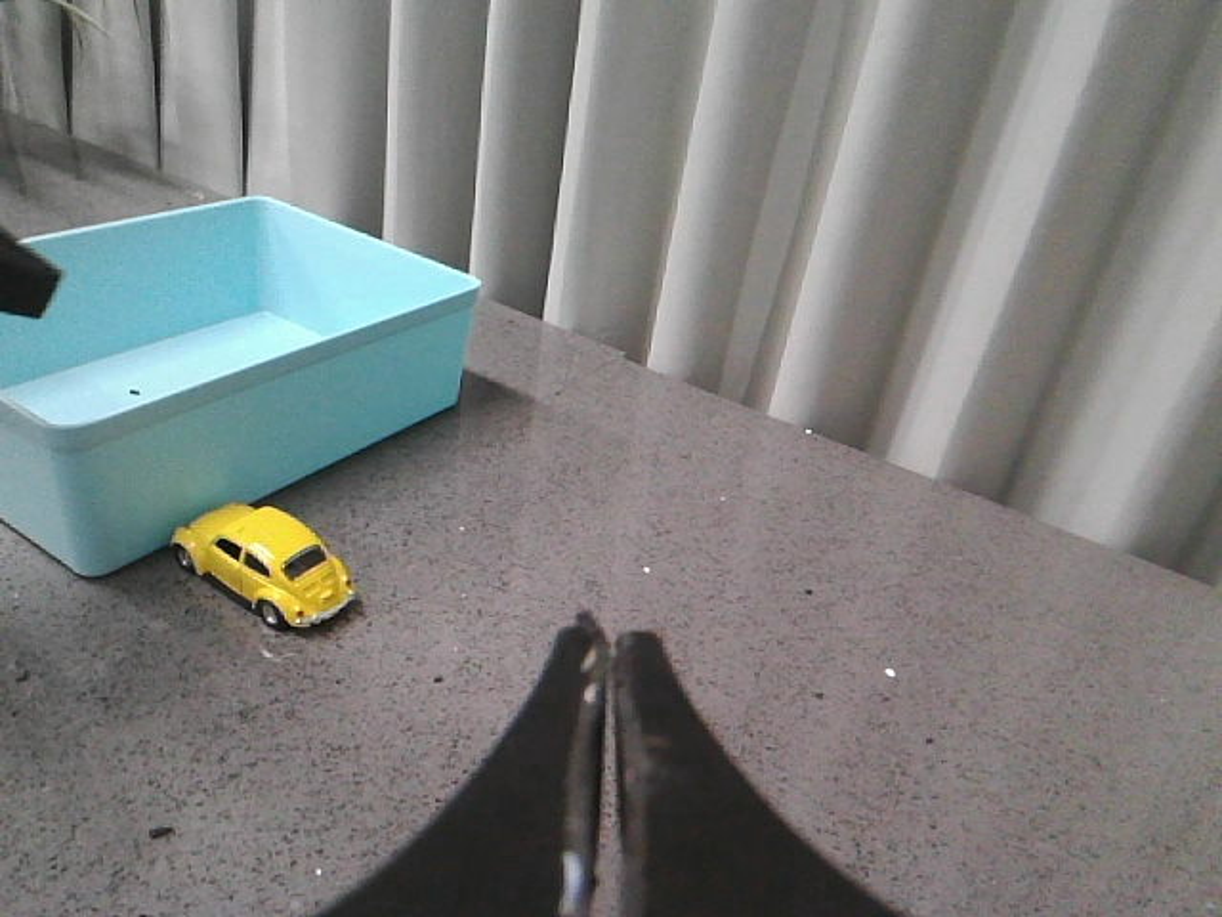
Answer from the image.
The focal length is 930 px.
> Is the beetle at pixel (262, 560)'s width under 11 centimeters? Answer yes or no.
Yes.
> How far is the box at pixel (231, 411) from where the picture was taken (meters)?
0.525 meters from the camera.
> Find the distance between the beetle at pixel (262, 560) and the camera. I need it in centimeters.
Maybe 48.9 centimeters.
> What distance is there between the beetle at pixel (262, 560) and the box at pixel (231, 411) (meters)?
Estimated: 0.092 meters.
